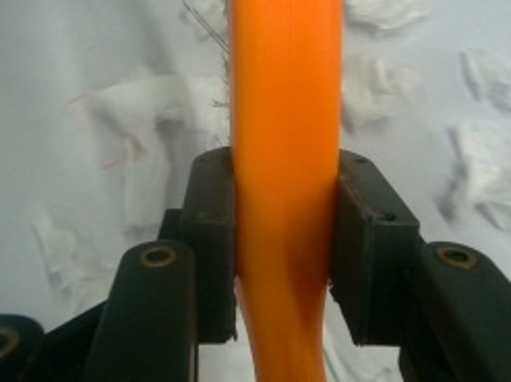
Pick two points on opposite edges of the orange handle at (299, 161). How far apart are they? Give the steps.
Physical span ≈ 2.0 cm
Edge pixels: (234, 161), (336, 161)
Span in the image = 336 − 234 = 102 px
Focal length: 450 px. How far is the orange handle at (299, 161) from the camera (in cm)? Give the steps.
Distance from the camera = focal length × physical span / span in the image = 450 × 2.0 / 102 = 8.8 cm
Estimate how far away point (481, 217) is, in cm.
21.3
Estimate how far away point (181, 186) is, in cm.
21.0
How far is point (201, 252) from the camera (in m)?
0.08
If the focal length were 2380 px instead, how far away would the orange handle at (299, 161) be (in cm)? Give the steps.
Distance from the camera = focal length × physical span / span in the image = 2380 × 2.0 / 102 = 46.7 cm
